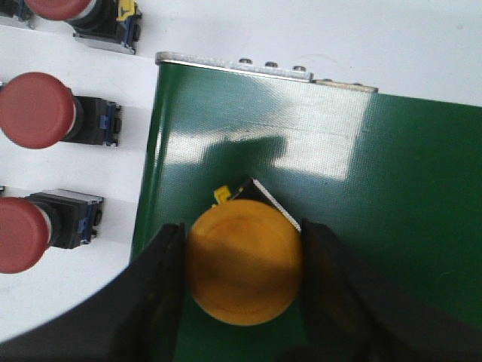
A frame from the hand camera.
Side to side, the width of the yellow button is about 1.4 inches.
